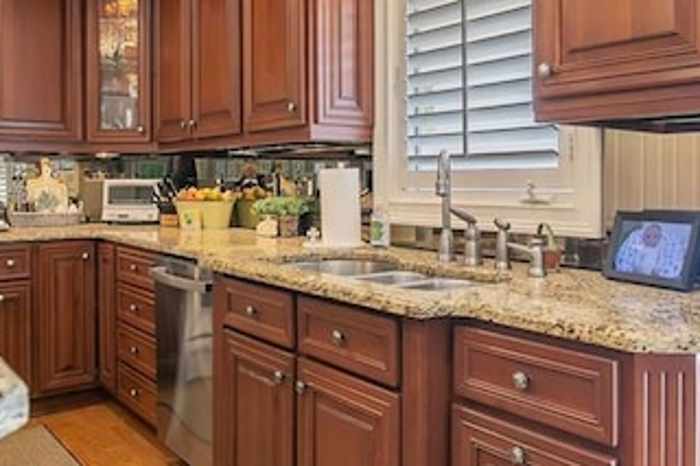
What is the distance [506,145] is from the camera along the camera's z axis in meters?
2.33

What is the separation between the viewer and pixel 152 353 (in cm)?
333

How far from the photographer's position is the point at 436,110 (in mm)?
2589

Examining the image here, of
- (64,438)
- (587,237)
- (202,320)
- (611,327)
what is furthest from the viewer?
(64,438)

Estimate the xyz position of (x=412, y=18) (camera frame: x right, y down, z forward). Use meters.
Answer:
(0.23, -0.80, 2.69)

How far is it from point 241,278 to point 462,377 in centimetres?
94

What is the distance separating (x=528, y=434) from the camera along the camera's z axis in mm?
1518

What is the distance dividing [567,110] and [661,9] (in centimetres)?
33

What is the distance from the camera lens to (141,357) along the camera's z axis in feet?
11.3

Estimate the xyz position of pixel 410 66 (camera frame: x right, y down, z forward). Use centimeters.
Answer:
(23, -62, 271)

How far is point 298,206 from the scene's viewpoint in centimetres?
332

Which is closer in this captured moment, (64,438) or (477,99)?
(477,99)

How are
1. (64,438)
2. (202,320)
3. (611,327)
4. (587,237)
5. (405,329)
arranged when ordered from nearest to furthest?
(611,327), (405,329), (587,237), (202,320), (64,438)

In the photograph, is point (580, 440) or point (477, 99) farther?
point (477, 99)

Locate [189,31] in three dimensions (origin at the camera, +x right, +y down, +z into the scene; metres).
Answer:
(-0.79, -1.01, 3.70)

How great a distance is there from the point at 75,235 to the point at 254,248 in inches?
54.0

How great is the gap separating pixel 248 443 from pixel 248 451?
26mm

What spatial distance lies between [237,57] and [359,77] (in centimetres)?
70

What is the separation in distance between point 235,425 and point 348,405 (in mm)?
677

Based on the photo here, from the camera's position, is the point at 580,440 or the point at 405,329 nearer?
the point at 580,440

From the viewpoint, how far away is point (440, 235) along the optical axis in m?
2.47

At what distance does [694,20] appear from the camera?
1.41m

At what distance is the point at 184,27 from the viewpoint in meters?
3.74
